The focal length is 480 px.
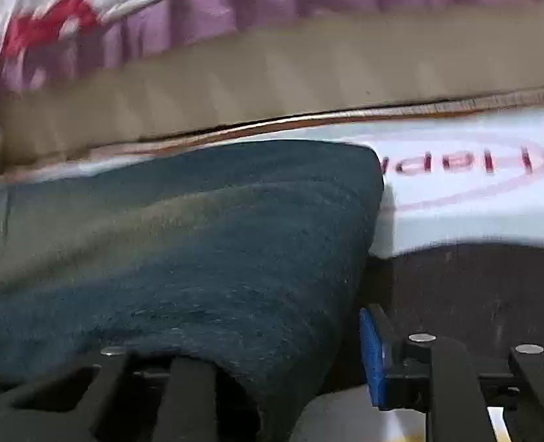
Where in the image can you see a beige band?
(396,48)

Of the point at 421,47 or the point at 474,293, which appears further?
the point at 421,47

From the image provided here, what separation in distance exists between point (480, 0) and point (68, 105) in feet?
1.390

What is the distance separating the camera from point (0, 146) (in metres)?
0.558

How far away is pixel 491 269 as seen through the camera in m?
0.204

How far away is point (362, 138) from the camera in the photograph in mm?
366

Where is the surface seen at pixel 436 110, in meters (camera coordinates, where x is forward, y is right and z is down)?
(0.365, 0.132, -0.090)

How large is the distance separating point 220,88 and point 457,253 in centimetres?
28.1

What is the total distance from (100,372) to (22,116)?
539 mm

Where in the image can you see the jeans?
[133, 265]

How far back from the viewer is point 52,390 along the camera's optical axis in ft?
0.249

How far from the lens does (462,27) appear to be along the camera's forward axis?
12.63 inches

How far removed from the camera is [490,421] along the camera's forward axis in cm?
6.2

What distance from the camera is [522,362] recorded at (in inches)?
3.15

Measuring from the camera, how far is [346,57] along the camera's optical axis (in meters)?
0.369

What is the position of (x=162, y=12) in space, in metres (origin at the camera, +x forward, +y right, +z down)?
(0.392, -0.101, -0.183)

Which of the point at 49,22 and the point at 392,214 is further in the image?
the point at 49,22

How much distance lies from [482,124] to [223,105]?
231 millimetres

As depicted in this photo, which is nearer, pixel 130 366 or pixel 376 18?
pixel 130 366
